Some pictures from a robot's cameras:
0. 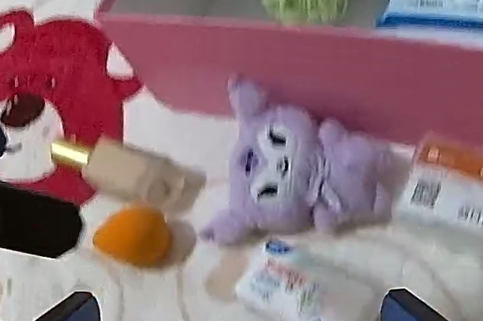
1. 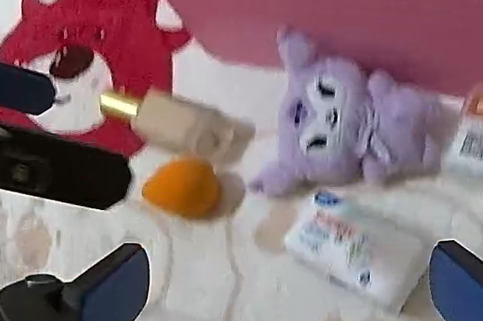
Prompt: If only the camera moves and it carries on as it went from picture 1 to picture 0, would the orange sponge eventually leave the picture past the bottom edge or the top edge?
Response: The bottom edge.

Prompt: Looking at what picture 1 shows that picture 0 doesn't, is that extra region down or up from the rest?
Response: Down.

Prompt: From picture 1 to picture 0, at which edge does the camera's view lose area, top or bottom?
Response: Bottom.

